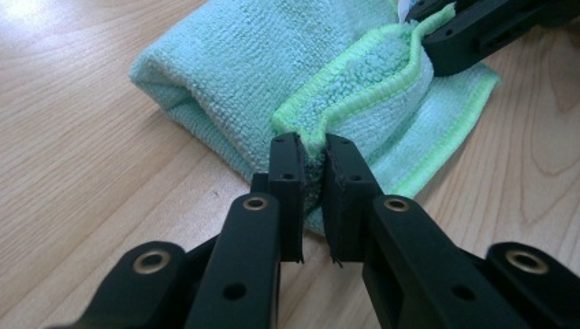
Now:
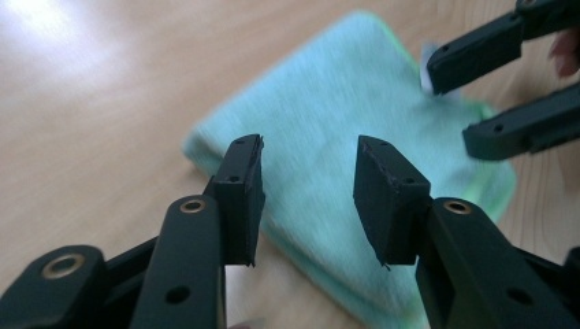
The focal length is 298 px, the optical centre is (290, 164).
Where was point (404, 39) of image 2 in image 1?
out of view
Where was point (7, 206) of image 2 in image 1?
out of view
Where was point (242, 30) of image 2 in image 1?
out of view
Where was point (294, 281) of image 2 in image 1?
hidden
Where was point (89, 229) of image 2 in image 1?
[34, 168]
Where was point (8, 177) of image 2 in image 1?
out of view
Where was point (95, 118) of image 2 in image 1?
[42, 58]
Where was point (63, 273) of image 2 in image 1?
on the gripper
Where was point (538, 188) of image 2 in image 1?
[528, 113]
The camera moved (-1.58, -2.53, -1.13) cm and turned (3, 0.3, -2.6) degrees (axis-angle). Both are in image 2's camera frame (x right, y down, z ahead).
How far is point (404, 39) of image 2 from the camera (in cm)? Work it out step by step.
In image 1: out of view, so can't triangulate
Depth ≈ 21.8 cm
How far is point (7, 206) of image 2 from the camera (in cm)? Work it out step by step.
In image 1: out of view, so can't triangulate
Depth ≈ 13.1 cm
